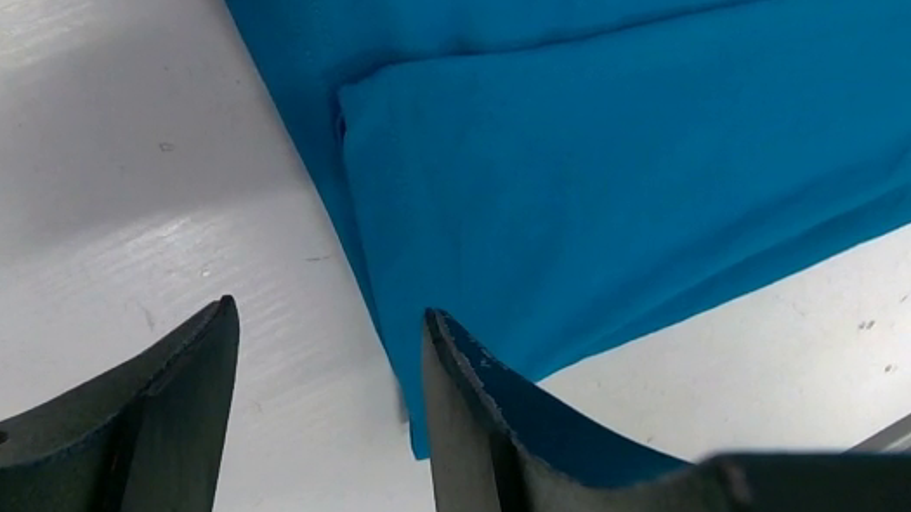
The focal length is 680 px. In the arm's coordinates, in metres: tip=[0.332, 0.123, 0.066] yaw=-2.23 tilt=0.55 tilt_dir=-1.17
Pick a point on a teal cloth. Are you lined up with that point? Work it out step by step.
Teal cloth: at (583, 63)
Going straight down, the gripper lands at: (279, 224)
Error right in the image ≈ 0.095 m
Error up in the image ≈ 0.044 m
Image right, in the arm's axes = (cos(yaw), sin(yaw)) = (cos(-2.23), sin(-2.23)) = (-0.612, -0.790)
Image up, in the arm's axes = (-sin(yaw), cos(yaw)) = (0.790, -0.612)
Move = error right × image right + error up × image up = 0.095 × (-0.612, -0.790) + 0.044 × (0.790, -0.612) = (-0.023, -0.102) m
New position = tip + move = (0.332, 0.123) + (-0.023, -0.102) = (0.309, 0.021) m
Distance to move = √((-0.023)² + (-0.102)²) = 0.105 m
Lined up (within 0.02 m)? 0.105 ≥ 0.02, so no
